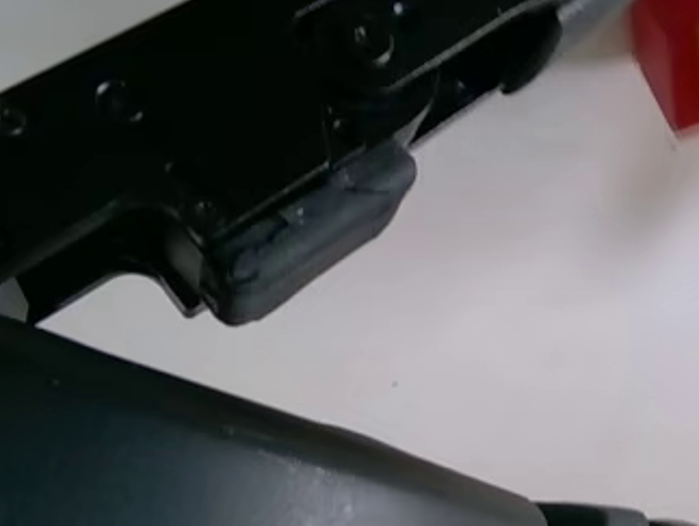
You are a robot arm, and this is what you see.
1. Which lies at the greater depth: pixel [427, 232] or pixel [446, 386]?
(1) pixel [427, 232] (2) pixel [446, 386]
(2)
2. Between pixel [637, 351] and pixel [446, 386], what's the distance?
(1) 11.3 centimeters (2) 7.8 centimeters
(1)
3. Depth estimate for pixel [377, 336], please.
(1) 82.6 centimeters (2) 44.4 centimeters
(2)
